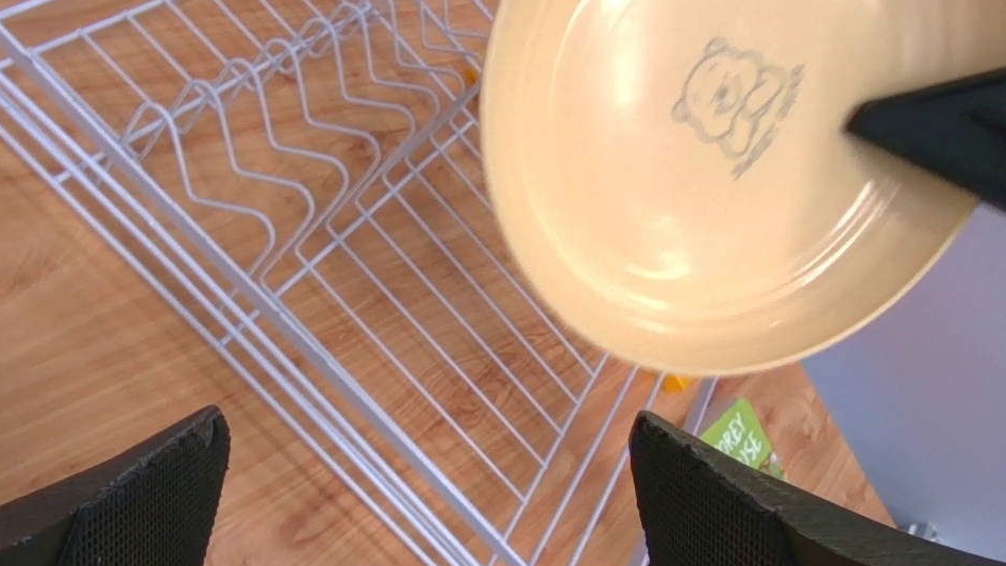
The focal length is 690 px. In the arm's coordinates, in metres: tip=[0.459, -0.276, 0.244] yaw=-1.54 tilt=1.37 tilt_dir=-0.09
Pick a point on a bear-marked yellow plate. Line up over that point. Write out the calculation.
Bear-marked yellow plate: pixel (720, 231)
Going straight down, the gripper lands at: (182, 563)
Gap right in the image ≈ 0.136 m
Gap up in the image ≈ 0.109 m
Image right, in the arm's axes = (cos(yaw), sin(yaw)) = (cos(-1.54), sin(-1.54)) = (0.031, -1.000)
Image up, in the arm's axes = (-sin(yaw), cos(yaw)) = (1.000, 0.031)
Move = gap right × image right + gap up × image up = 0.136 × (0.031, -1.000) + 0.109 × (1.000, 0.031) = (0.113, -0.133) m
New position = tip + move = (0.459, -0.276) + (0.113, -0.133) = (0.572, -0.409) m
Distance to move = √(0.113² + (-0.133)²) = 0.175 m
Lined up to begin with (within 0.02 m)? 0.175 ≥ 0.02, so no
